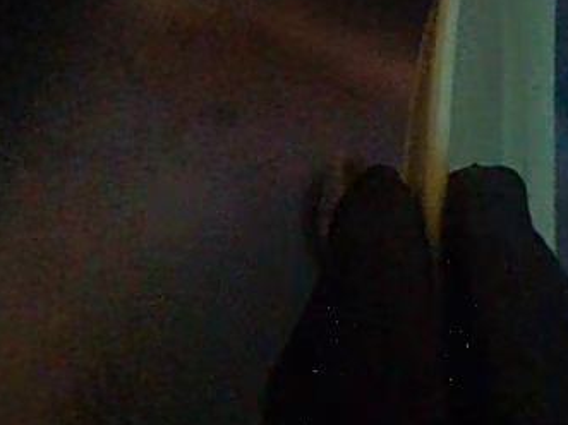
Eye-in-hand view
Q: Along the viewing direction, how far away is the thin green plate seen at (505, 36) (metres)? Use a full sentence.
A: Looking through the camera, the thin green plate seen at (505, 36) is about 0.188 m away.
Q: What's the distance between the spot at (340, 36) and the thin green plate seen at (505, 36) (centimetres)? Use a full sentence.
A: Measured in 3D, the distance from the spot at (340, 36) to the thin green plate seen at (505, 36) is 14.2 cm.
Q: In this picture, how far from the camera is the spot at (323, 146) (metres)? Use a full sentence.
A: Relative to the camera, the spot at (323, 146) sits at a depth of 0.321 m.
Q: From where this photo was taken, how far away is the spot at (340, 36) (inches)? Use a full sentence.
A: Relative to the camera, the spot at (340, 36) sits at a depth of 12.6 in.
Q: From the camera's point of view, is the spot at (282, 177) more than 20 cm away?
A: yes
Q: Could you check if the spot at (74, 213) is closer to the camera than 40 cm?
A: yes
